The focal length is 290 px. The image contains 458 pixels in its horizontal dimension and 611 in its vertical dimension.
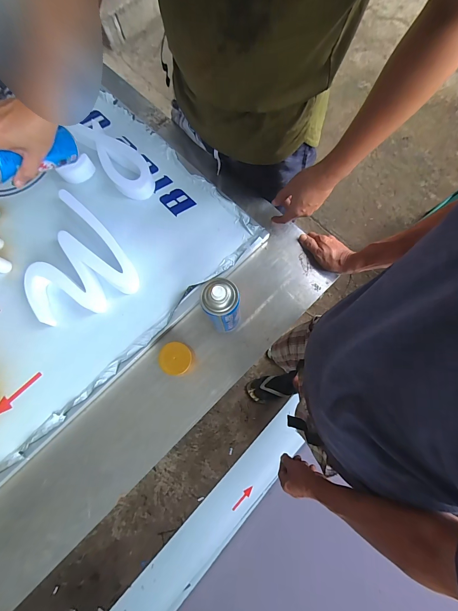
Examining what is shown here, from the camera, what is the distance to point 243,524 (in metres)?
1.11

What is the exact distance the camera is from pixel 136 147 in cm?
70.0

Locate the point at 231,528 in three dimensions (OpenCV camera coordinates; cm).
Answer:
(1.0, 87.0, 112.1)

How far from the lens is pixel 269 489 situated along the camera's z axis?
113.4 cm

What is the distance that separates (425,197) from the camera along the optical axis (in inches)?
59.70

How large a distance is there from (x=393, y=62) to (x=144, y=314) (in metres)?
0.57

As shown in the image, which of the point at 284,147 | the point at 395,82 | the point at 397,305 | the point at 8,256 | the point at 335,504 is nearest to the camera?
the point at 397,305

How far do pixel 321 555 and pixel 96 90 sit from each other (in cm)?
148.0

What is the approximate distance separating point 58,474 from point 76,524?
0.09 meters

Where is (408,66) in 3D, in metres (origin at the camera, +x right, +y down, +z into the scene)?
(0.243, -0.323, 0.387)

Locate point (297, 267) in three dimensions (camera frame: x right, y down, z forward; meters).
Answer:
(0.153, -0.085, 0.639)

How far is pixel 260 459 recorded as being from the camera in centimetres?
120.6

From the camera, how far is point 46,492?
53.2 cm

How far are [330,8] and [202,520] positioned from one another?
1.49 meters

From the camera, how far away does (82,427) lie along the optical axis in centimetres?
55.0

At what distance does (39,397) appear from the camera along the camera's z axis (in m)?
0.56

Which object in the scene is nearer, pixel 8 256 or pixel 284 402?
pixel 8 256

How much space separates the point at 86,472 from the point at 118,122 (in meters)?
0.79

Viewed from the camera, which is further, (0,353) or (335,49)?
(0,353)

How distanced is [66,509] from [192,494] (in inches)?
32.05

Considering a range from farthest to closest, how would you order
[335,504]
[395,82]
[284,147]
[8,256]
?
[8,256] → [284,147] → [335,504] → [395,82]

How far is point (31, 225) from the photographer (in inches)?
26.53

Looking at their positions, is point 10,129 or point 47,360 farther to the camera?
point 47,360
